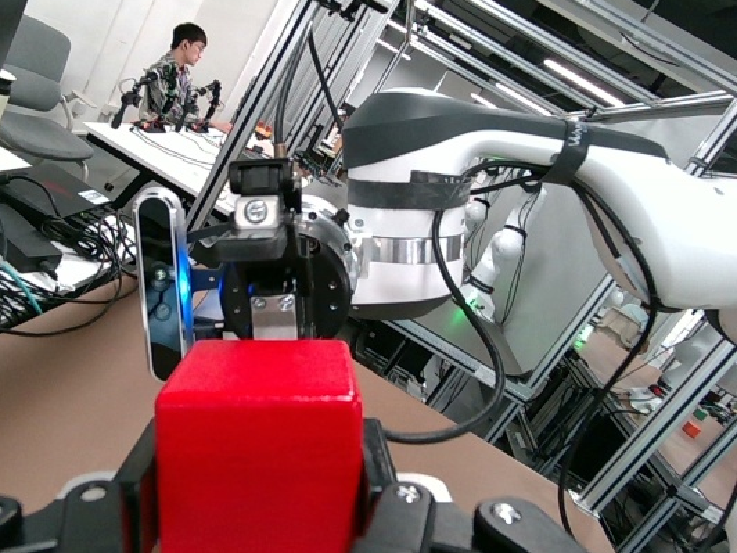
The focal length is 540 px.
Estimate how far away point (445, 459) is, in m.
1.140
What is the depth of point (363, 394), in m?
1.223
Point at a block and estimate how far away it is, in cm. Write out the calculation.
Location: (259, 459)
Edge pixels: (155, 454), (362, 454)
Span in the image = 362 − 155 = 207 px
Physical span ≈ 5.0 cm
Distance from the camera = focal length × physical span ÷ span in the image = 540 × 5.0 ÷ 207 = 13.0 cm
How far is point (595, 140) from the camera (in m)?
0.424
